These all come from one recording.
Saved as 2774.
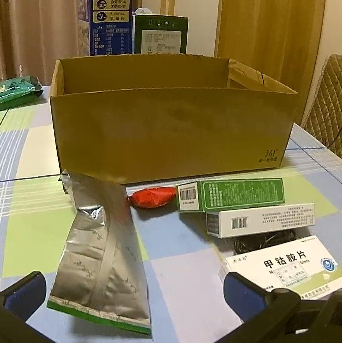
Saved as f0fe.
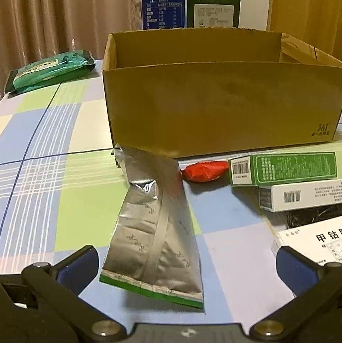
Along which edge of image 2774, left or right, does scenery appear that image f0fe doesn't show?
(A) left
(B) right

(B)

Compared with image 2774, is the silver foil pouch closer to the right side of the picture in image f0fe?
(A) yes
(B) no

(A)

